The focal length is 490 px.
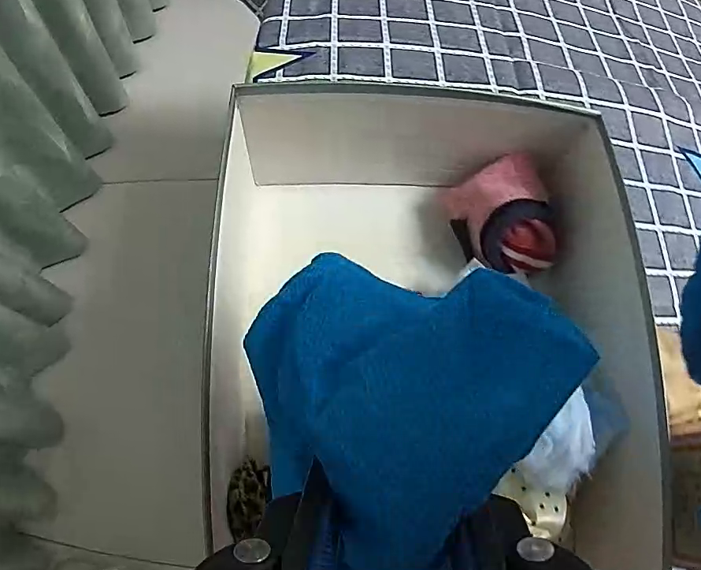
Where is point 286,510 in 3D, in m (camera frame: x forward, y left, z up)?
(0.085, 0.013, -0.043)

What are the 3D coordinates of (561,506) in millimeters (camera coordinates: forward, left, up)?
(200, -101, -106)

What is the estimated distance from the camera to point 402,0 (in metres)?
0.387

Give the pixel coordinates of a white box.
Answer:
(237, 241)

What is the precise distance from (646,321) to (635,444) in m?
0.061

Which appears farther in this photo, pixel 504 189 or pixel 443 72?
pixel 443 72

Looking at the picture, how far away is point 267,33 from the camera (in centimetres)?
36.7

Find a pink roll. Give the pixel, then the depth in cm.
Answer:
(497, 186), 26.9 cm

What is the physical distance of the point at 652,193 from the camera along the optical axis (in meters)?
0.335

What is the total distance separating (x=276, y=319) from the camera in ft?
0.364

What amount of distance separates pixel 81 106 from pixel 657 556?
1064mm

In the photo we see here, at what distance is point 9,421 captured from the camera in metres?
0.626

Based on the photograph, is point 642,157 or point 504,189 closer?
point 504,189

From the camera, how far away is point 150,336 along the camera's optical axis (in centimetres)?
83.6

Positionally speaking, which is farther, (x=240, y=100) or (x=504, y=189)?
(x=504, y=189)

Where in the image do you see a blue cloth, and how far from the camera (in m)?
(410, 407), 0.082 m

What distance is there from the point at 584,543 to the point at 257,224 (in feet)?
0.928

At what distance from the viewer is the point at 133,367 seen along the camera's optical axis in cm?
81.5

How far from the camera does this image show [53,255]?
82.8cm

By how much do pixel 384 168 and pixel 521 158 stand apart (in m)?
0.085
